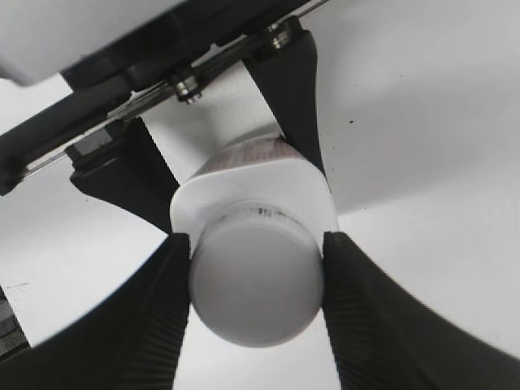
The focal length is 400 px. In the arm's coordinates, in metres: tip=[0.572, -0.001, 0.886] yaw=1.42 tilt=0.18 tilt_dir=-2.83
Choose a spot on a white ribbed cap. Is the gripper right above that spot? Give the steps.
White ribbed cap: at (254, 280)
Where the gripper would land: (257, 263)
Error right in the image ≈ 0.000 m
Error up in the image ≈ 0.005 m, after correcting for the viewing angle (in raw pixels, the point is below the landing spot)
Image right, in the arm's axes = (cos(yaw), sin(yaw)) = (cos(1.42), sin(1.42)) = (0.150, 0.989)
Image up, in the arm's axes = (-sin(yaw), cos(yaw)) = (-0.989, 0.150)
Move = error right · image right + error up · image up = 0.000 · (0.150, 0.989) + 0.005 · (-0.989, 0.150) = (-0.005, 0.001) m
New position = tip + move = (0.572, -0.001) + (-0.005, 0.001) = (0.567, 0.000) m
Distance to move = √((-0.005)² + 0.001²) = 0.005 m
Lined up (within 0.02 m)? 0.005 < 0.02, so yes
